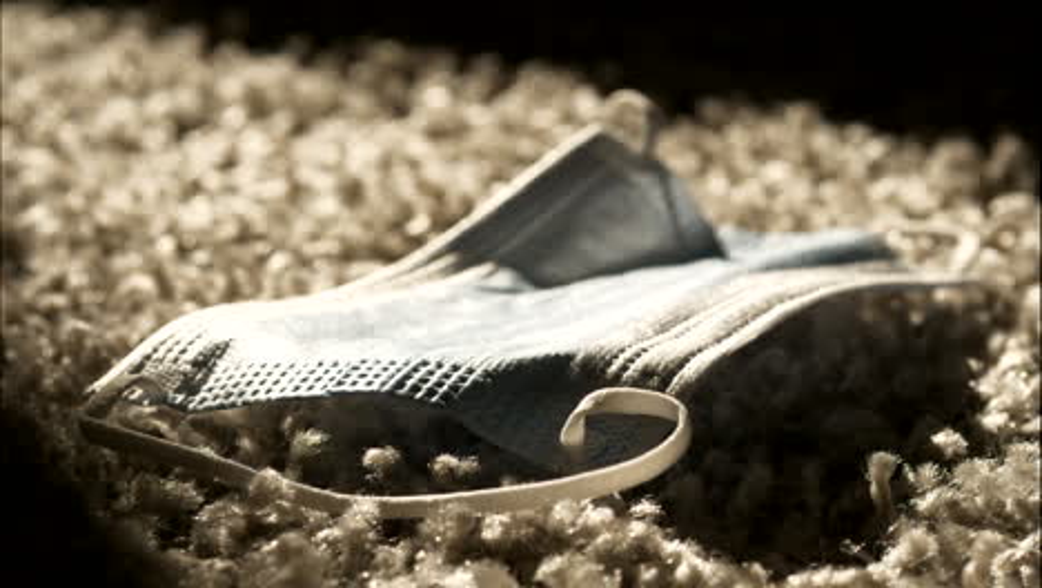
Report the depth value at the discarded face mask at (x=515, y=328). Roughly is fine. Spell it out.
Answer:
Thirty-nine centimetres
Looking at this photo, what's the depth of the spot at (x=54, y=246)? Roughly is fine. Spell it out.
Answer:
Forty-five centimetres
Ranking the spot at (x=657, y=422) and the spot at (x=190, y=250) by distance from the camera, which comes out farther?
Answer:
The spot at (x=190, y=250)
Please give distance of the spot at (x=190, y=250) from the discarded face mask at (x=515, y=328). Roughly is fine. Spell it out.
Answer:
Ten centimetres
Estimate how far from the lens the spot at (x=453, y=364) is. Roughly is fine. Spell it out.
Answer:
Thirty-six centimetres
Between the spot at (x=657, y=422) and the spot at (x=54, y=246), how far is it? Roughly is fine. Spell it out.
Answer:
Fifteen centimetres
